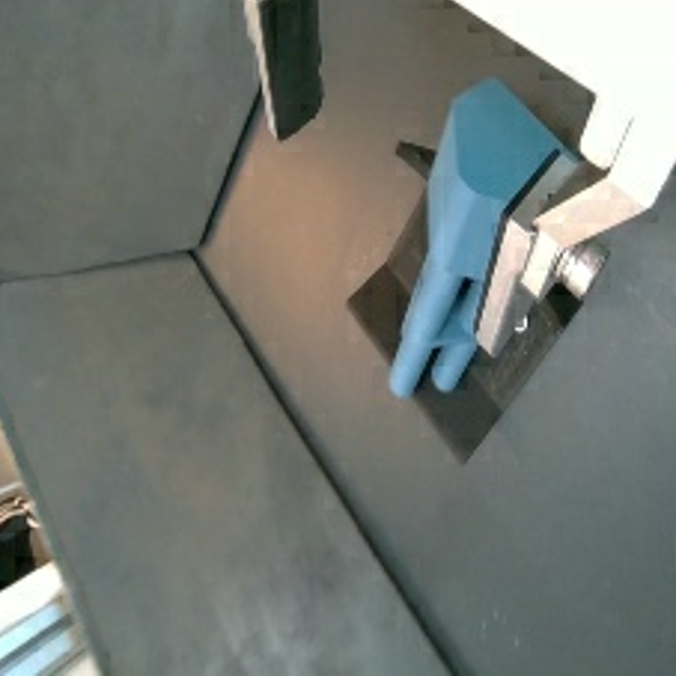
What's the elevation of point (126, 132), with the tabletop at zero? Its height is 6.7 cm.
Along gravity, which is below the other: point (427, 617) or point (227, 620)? It's point (427, 617).
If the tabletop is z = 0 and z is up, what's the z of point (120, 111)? Its height is 7.3 cm.
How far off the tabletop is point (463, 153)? It's 12.6 cm up.
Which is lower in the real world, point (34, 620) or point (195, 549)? Point (195, 549) is lower.
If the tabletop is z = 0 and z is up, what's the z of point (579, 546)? It's 0.0 cm up.
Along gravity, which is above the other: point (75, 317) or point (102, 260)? Point (75, 317) is higher.
